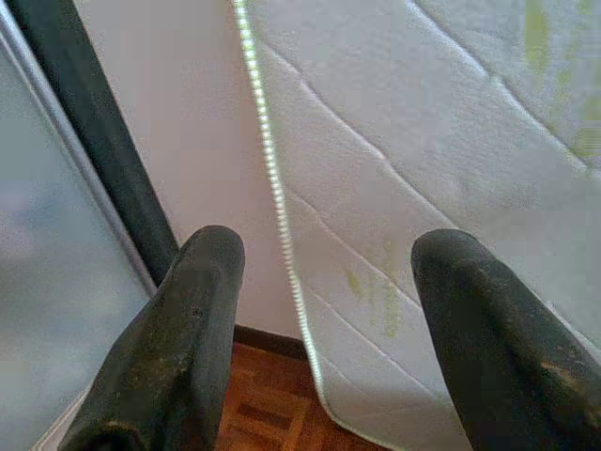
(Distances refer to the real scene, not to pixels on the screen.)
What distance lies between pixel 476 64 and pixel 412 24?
0.05 meters

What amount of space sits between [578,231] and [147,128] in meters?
0.60

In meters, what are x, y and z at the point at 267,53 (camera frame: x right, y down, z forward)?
(-0.030, -0.145, 0.313)

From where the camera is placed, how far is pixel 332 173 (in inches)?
14.43

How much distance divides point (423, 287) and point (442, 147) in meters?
0.24

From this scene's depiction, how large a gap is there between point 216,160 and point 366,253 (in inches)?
11.83

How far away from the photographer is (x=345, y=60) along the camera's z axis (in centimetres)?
29.2

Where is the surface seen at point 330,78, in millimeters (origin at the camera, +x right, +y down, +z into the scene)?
(21, -121, 306)

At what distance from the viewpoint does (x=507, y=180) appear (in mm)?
306

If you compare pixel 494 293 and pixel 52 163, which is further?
pixel 52 163

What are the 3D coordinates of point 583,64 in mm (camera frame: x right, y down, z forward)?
(177, -104, 238)

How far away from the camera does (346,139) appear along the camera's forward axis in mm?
337

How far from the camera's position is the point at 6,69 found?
21.13 inches

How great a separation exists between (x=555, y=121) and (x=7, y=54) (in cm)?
67.6

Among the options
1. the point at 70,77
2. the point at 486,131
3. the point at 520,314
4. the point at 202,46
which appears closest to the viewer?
the point at 520,314

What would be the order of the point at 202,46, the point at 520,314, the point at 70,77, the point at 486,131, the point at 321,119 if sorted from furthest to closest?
the point at 70,77, the point at 202,46, the point at 321,119, the point at 486,131, the point at 520,314

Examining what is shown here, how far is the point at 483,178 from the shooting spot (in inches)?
12.30

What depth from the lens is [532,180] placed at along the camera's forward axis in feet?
0.98

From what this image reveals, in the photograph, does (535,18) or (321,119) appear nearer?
(535,18)

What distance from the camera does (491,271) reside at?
7.5 cm

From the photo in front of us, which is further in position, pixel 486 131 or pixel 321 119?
pixel 321 119

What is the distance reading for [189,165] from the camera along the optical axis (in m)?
0.63

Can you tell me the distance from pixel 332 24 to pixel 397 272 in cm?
25.8
